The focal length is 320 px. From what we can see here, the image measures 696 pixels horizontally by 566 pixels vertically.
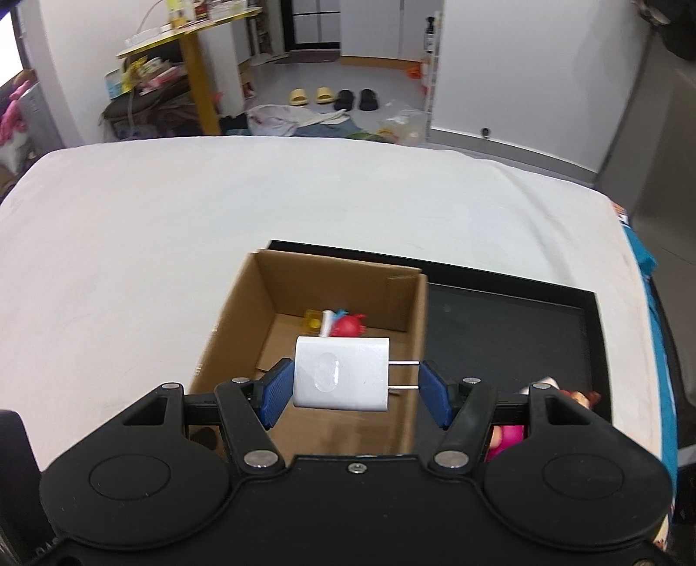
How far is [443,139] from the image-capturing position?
1.344 m

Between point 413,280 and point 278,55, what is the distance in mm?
3029

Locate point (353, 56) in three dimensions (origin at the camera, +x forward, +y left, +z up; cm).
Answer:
(203.2, 3.2, 178.0)

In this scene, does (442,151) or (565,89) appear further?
(565,89)

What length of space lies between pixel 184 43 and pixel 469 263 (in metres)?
1.172

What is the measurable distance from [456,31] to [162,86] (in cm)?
124.3

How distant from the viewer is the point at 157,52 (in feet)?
3.308

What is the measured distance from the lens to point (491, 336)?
32.8cm

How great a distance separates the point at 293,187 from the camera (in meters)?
0.481

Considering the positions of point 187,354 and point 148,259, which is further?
point 148,259

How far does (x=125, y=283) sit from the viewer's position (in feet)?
1.228

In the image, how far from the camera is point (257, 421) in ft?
0.236

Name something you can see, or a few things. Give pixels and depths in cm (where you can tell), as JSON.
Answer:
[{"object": "clear yellow block", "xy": [312, 318]}, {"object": "small doll", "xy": [578, 396]}, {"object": "black tray", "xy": [596, 330], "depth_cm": 30.6}, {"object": "white plug adapter", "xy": [342, 374], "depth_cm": 13.1}, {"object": "open cardboard box", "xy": [417, 314], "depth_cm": 23.8}]

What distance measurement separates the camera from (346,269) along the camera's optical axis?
27.1 cm

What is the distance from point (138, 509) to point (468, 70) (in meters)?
1.486

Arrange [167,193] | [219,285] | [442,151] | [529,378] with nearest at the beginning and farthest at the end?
1. [529,378]
2. [219,285]
3. [167,193]
4. [442,151]

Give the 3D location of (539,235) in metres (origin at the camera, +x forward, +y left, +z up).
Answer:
(0.425, -0.269, 0.081)

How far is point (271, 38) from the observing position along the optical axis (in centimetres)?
222.6
